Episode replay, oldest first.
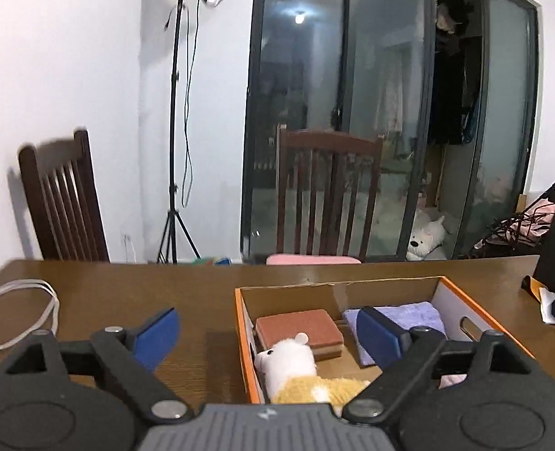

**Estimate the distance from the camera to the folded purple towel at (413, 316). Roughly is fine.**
44 cm

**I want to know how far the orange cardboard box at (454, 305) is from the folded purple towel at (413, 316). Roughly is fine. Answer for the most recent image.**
7 cm

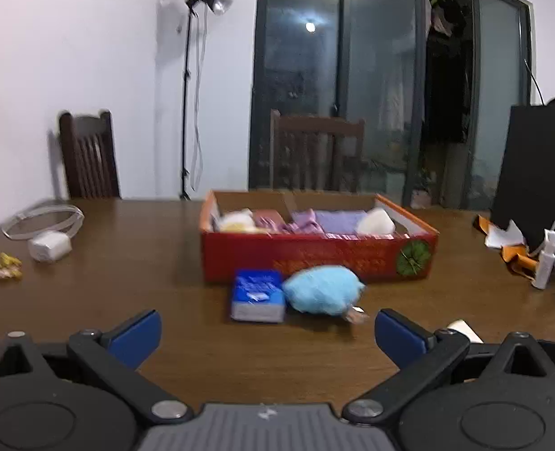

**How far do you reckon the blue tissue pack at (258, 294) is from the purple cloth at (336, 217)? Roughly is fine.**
29 cm

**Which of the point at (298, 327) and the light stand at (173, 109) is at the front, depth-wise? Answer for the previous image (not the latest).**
the point at (298, 327)

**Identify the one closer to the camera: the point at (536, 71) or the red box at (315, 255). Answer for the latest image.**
the red box at (315, 255)

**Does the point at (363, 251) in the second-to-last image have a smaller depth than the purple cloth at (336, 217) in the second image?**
nope

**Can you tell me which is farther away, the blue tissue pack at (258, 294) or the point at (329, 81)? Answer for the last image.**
the point at (329, 81)

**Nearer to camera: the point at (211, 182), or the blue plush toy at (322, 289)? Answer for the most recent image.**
the blue plush toy at (322, 289)

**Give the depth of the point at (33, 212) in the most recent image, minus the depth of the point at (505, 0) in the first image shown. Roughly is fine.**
-110 cm

